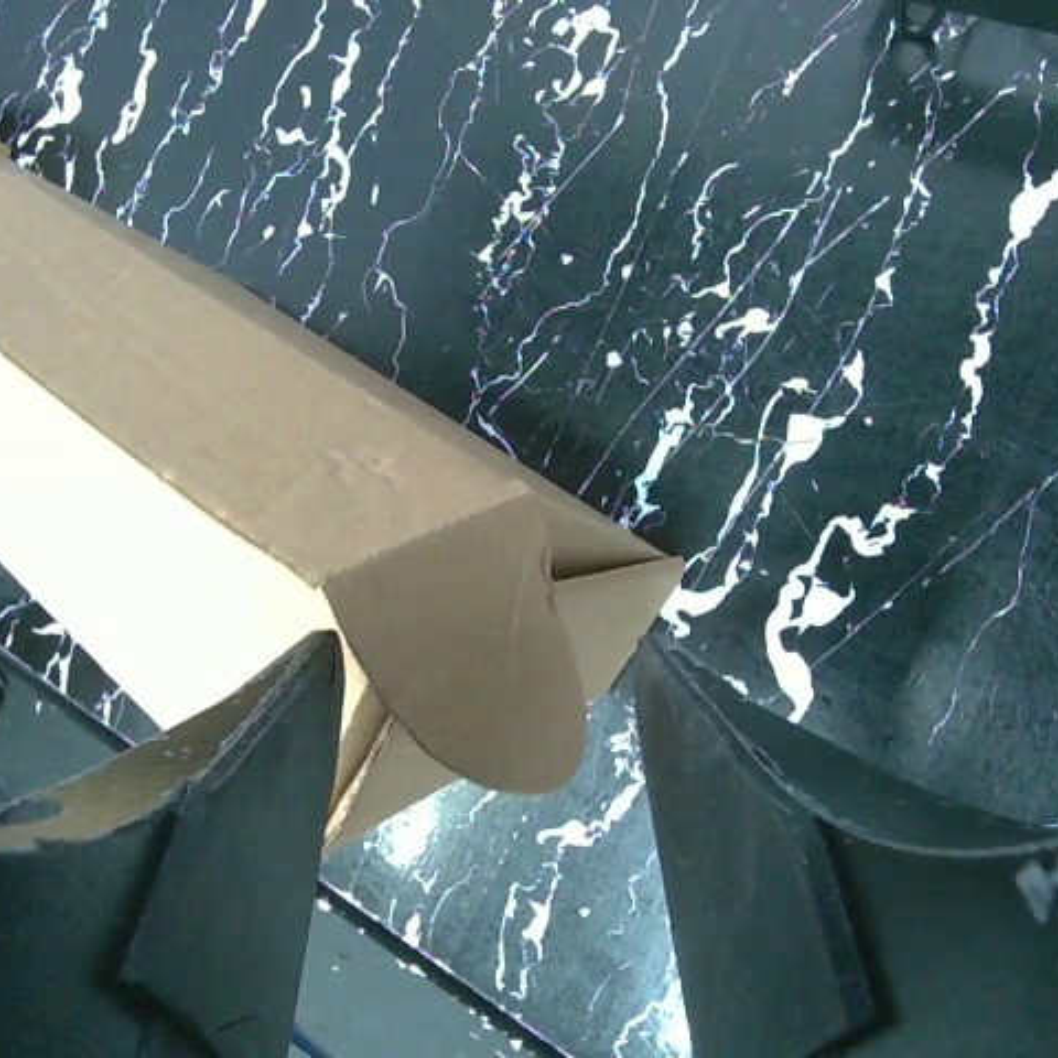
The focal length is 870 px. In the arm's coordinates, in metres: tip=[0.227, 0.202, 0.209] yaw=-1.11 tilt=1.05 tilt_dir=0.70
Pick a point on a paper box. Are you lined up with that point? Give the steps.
Paper box: pixel (206, 486)
Spot straight below the gripper: (532, 650)
Gap right in the picture ~ -0.050 m
Gap up in the picture ~ 0.030 m
Picture right, in the arm's axes = (cos(yaw), sin(yaw)) = (cos(-1.11), sin(-1.11)) = (0.445, -0.896)
Picture up, in the arm's axes = (-sin(yaw), cos(yaw)) = (0.896, 0.445)
Move = gap right * picture right + gap up * picture up = -0.050 * (0.445, -0.896) + 0.030 * (0.896, 0.445) = (0.005, 0.058) m
New position = tip + move = (0.227, 0.202) + (0.005, 0.058) = (0.232, 0.260) m
Distance to move = sqrt(0.005**2 + 0.058**2) = 0.058 m
Lined up (within 0.02 m)? 0.058 >= 0.02, so no
